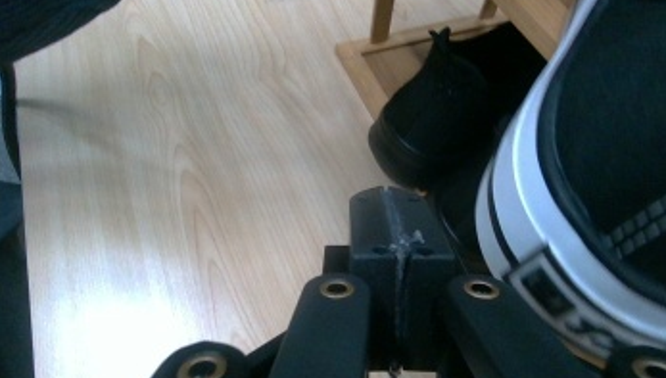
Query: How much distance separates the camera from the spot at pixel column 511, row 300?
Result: 7.0 centimetres
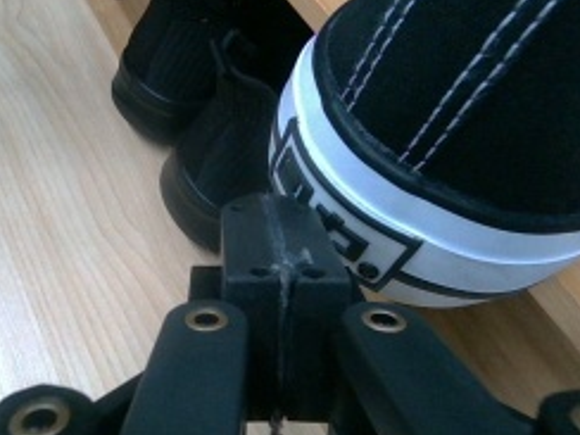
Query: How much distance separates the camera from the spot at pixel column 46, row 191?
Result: 31.8 centimetres
